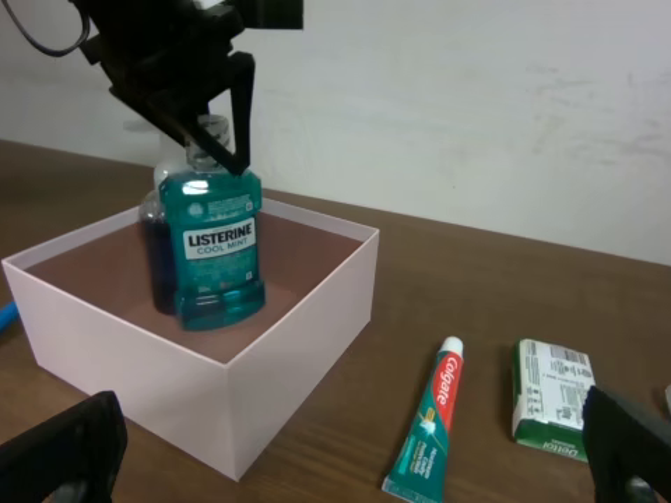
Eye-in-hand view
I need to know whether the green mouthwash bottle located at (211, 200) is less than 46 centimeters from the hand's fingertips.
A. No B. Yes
B
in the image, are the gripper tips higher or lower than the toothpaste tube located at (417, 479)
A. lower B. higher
B
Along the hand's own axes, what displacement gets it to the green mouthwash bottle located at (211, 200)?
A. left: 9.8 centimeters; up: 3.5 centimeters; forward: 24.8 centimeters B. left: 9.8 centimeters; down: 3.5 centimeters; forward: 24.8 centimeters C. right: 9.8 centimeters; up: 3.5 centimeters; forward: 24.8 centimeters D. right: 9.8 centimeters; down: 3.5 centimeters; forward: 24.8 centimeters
B
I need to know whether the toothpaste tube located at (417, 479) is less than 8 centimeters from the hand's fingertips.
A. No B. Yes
A
